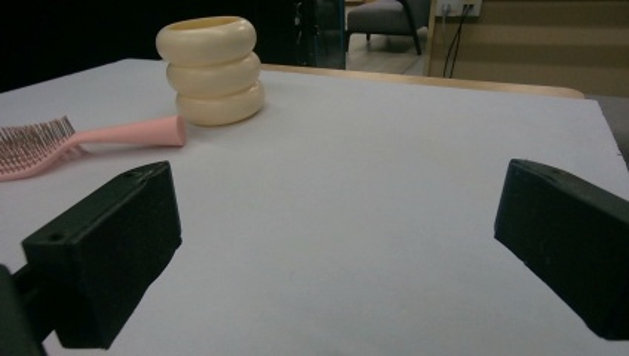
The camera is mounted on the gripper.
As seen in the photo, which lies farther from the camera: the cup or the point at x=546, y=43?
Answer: point at x=546, y=43
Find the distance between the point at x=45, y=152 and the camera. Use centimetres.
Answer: 30.1
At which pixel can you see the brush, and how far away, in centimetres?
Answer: x=80, y=141, 30.7cm
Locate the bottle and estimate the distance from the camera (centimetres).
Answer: No bottle in view.
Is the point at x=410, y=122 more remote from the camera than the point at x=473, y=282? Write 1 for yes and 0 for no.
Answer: 1
